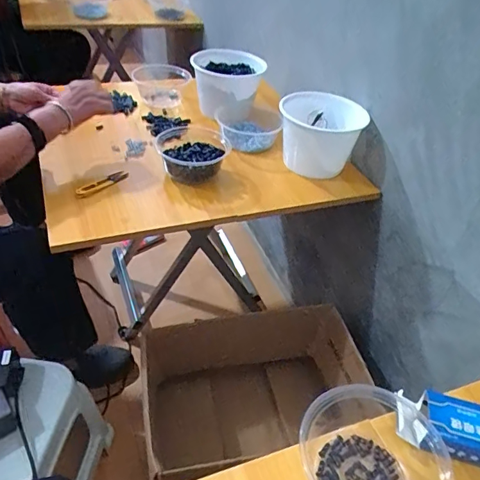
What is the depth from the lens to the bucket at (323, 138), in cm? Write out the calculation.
Edge pixels: (281, 119), (370, 119)
Real span across the view ≈ 17.5 cm
Span in the image = 370 − 281 = 89 px
Focal length ≈ 450 px
Distance from the camera = focal length × real span ÷ span in the image = 450 × 17.5 ÷ 89 = 88.5 cm
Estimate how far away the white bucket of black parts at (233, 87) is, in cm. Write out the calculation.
Edge pixels: (190, 63), (267, 64)
Real span across the view ≈ 17.5 cm
Span in the image = √((267 − 190)² + (64 − 63)²) = 77 px
Distance from the camera = focal length × real span ÷ span in the image = 450 × 17.5 ÷ 77 = 102.3 cm
